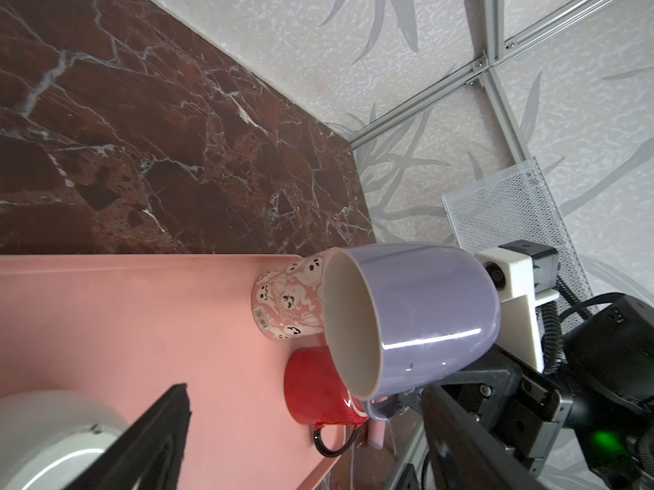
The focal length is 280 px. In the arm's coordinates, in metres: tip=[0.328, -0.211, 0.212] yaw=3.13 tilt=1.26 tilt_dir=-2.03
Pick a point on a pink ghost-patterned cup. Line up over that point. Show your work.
Pink ghost-patterned cup: pixel (288, 303)
Going straight down, the gripper lands at: (89, 415)
Error right in the picture ≈ 0.135 m
Error up in the picture ≈ 0.104 m
Picture right, in the arm's axes = (cos(yaw), sin(yaw)) = (cos(3.13), sin(3.13)) = (-1.000, 0.012)
Picture up, in the arm's axes = (-sin(yaw), cos(yaw)) = (-0.012, -1.000)
Move = error right × picture right + error up × picture up = 0.135 × (-1.000, 0.012) + 0.104 × (-0.012, -1.000) = (-0.136, -0.102) m
Target = tip + move = (0.328, -0.211) + (-0.136, -0.102) = (0.192, -0.313) m
Distance to move = √((-0.136)² + (-0.102)²) = 0.170 m
Already lined up (within 0.02 m)? 0.170 ≥ 0.02, so no
